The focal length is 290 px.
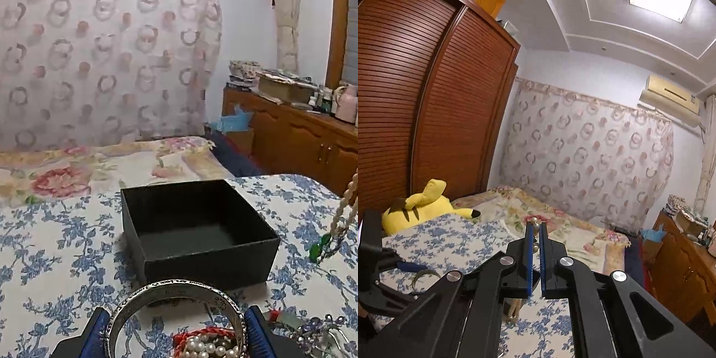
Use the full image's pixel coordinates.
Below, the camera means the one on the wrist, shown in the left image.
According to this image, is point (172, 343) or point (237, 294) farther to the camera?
point (237, 294)

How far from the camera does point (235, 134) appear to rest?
1.978m

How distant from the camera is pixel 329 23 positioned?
1.691 meters

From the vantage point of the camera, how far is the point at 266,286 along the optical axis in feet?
0.870

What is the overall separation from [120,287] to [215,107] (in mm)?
2301

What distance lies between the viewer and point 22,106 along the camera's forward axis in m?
1.791

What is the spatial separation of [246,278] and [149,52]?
206.9 centimetres

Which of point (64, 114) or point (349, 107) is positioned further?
point (64, 114)

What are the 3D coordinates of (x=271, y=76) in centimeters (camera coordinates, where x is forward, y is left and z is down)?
(178.9, -61.1, -72.3)

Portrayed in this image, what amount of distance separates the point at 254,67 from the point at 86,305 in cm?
234.3

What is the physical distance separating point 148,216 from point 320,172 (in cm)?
145.7

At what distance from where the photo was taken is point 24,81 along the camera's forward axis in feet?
5.685

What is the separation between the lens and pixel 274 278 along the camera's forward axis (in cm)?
27.7

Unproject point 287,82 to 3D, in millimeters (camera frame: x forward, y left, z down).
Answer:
(1690, -682, -652)

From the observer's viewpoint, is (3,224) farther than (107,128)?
No

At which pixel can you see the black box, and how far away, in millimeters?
[199, 231], 345 millimeters

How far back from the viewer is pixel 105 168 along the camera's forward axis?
1.225 m

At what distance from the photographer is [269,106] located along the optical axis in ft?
6.146

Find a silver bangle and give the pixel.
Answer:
(176,344)
